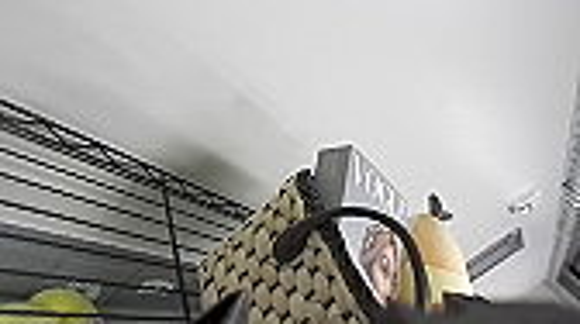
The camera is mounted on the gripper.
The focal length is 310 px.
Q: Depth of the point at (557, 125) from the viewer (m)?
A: 0.934 m.
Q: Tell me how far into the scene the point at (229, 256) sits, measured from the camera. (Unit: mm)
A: Its depth is about 330 mm.
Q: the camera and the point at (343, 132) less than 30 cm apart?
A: Nope.
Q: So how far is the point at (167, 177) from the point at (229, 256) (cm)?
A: Straight line: 19.6 cm.
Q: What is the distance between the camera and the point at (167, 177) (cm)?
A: About 46.4 cm from the camera.
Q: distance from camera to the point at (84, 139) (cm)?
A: 37.6 cm or so.
